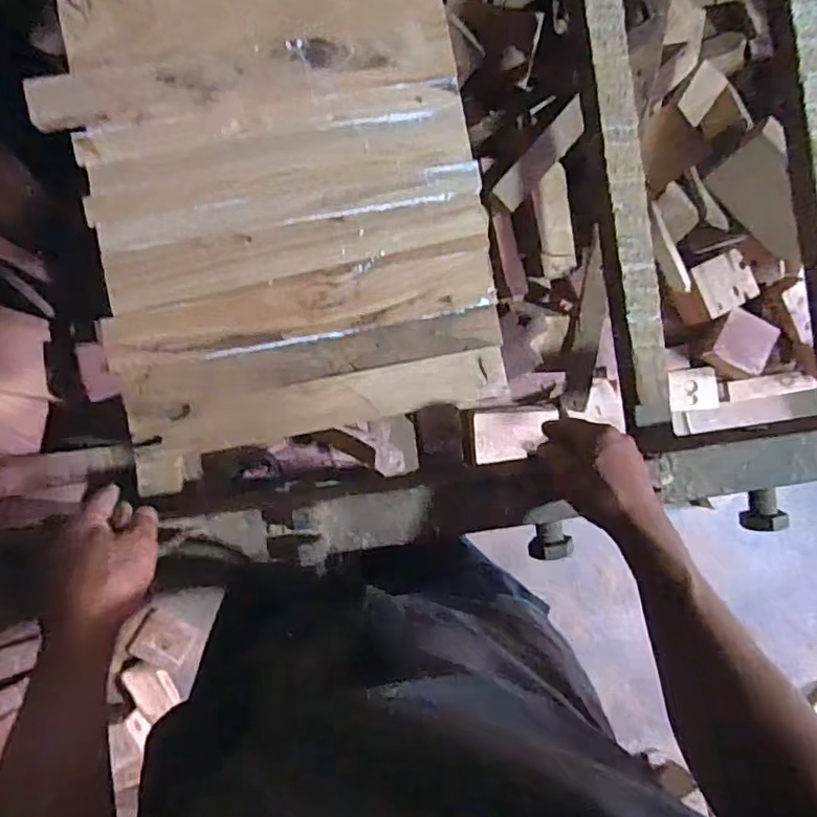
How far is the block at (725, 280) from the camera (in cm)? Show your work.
Opposite edges: (697, 293), (750, 267)
Actual span ≈ 12.4 cm
Apparent span = √((750 − 697)² + (293 − 267)²) = 59 px
Focal length ≈ 610 px
Distance = focal length × actual span ÷ apparent span = 610 × 12.4 ÷ 59 = 128.2 cm
